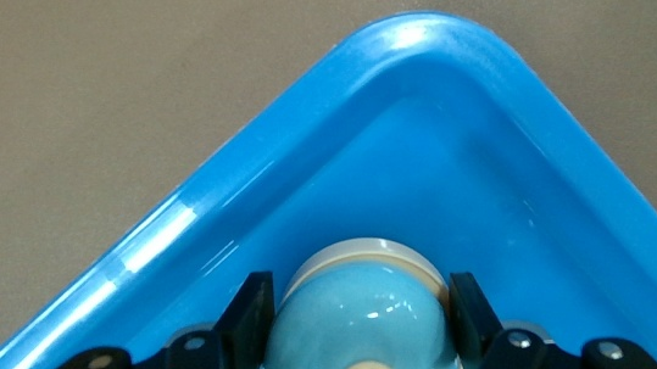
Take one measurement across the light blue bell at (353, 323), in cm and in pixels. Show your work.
Physical size ≈ 5.0 cm
Edge pixels: (274, 323), (447, 323)
Apparent size = 447 − 274 = 173 px
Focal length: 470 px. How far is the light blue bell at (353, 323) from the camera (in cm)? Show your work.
Depth = focal length × physical size ÷ apparent size = 470 × 5.0 ÷ 173 = 13.6 cm
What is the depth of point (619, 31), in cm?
17.3
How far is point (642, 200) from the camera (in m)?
0.142
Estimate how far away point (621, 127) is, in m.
0.173
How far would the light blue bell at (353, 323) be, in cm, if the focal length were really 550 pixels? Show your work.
Depth = focal length × physical size ÷ apparent size = 550 × 5.0 ÷ 173 = 15.9 cm
